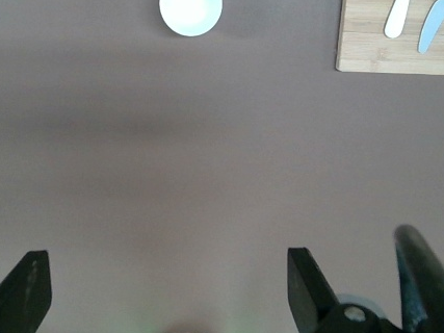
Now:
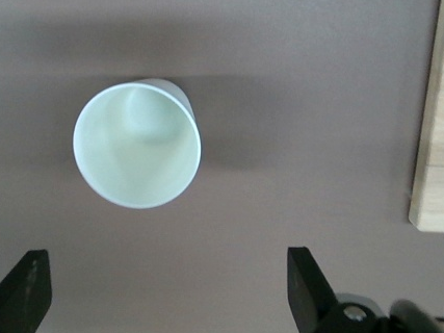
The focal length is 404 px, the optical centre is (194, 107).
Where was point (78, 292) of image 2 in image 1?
[145, 114]
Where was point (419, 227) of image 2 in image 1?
[339, 68]
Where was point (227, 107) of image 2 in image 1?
out of view
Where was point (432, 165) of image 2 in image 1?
[345, 31]
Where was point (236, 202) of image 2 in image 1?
[238, 56]
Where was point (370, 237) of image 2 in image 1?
[314, 77]
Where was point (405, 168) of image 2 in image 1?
[332, 35]
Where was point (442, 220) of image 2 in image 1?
[352, 63]
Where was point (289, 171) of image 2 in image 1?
[268, 37]
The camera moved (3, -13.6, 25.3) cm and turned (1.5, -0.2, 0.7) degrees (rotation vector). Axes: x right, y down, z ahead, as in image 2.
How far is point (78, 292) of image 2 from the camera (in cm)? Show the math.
Same point in image 1: (145, 114)
Lens distortion: small
With the camera's turn undone = (145, 114) rotated by (-1.5, 0.2, -0.7) degrees = (147, 125)
Disparity in y = 125 − 292 = -167 px
Pixels from centre = 125 − 107 = 18 px
Depth = (focal length × move down − pixels from centre × move ahead) / disparity = (404 × (-13.6) − 18 × 25.3) / (-167) = (-5494.4 − 455.4) / (-167) = -5949.8 / (-167) = 35.6 cm
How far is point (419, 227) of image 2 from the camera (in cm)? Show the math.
Same point in image 1: (339, 68)
Lens distortion: small
With the camera's turn undone = (339, 68) rotated by (-1.5, 0.2, -0.7) degrees = (340, 77)
Disparity in y = 77 − 227 = -150 px
Pixels from centre = 77 − 107 = -30 px
Depth = (focal length × move down − pixels from centre × move ahead) / disparity = (404 × (-13.6) − (-30) × 25.3) / (-150) = (-5494.4 − (-759)) / (-150) = -4735.4 / (-150) = 31.6 cm
